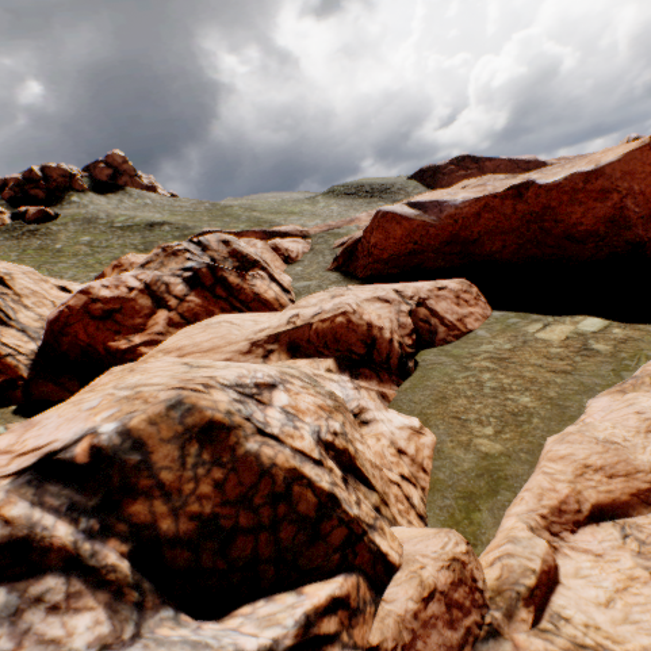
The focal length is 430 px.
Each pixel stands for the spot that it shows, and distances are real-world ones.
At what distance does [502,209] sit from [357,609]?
103 feet

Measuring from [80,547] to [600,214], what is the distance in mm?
35033

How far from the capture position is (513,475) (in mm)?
13972

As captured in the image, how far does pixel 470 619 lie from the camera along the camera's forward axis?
800 cm

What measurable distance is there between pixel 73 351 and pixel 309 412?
61.5ft

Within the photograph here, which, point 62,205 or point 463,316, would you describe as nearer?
point 463,316

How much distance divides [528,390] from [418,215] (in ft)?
65.2

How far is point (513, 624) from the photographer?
25.8ft

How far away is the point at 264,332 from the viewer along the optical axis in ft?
70.4

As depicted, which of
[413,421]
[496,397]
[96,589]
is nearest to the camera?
[96,589]

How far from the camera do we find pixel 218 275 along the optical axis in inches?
1126

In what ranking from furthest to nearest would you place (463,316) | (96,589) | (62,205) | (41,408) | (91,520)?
1. (62,205)
2. (463,316)
3. (41,408)
4. (91,520)
5. (96,589)

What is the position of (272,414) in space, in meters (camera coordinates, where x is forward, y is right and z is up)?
(9.50, -1.12, -1.99)

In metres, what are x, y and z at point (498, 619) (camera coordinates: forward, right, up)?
(7.95, 3.43, -5.80)

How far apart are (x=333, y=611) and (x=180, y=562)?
267cm

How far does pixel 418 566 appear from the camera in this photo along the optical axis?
27.6ft

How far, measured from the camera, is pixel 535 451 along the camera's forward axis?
1493cm

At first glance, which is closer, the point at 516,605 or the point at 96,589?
the point at 96,589

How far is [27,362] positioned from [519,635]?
990 inches

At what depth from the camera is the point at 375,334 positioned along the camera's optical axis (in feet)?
67.0

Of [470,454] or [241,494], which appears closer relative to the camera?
[241,494]

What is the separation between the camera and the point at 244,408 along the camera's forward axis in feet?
30.1

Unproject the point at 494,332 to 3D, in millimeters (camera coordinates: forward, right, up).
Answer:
(24798, 10014, -446)
